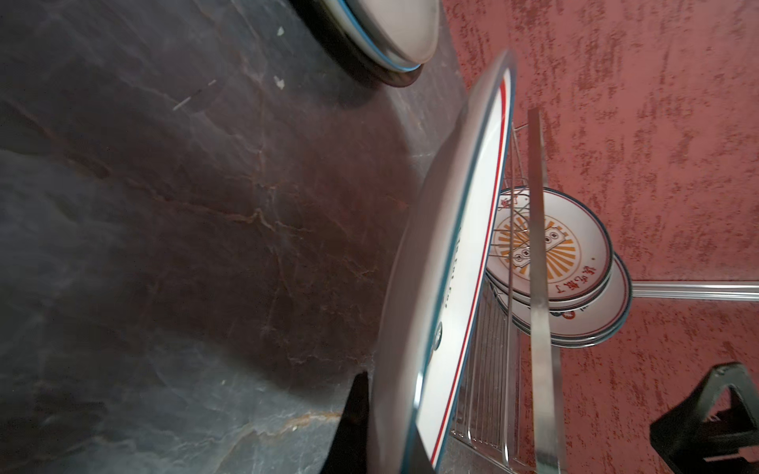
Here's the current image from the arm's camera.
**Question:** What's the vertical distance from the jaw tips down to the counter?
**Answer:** 66 mm

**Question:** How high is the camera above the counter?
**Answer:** 123 mm

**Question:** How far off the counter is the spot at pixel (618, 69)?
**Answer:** 221 mm

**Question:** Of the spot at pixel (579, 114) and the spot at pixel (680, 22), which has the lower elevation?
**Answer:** the spot at pixel (579, 114)

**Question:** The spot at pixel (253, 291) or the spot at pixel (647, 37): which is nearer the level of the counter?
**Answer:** the spot at pixel (253, 291)

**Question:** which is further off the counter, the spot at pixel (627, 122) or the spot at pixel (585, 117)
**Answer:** the spot at pixel (627, 122)

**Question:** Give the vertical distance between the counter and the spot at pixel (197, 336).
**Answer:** 0 mm

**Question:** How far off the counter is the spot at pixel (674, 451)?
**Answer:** 184 mm

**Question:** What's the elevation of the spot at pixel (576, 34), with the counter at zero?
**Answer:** 169 mm

